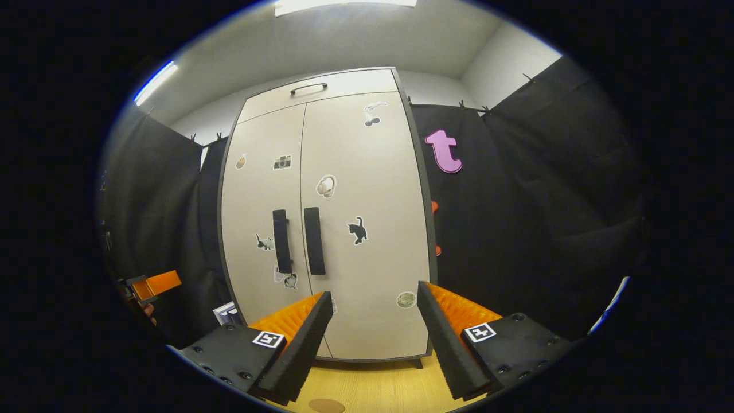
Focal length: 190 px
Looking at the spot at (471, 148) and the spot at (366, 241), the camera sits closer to the spot at (366, 241).
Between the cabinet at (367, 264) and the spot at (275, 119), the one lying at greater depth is the spot at (275, 119).
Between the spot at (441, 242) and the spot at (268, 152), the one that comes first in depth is the spot at (268, 152).
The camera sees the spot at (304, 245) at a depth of 0.379 m.
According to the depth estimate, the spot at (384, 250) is 0.367 m from the camera.
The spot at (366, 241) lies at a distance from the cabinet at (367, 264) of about 0.055 m.
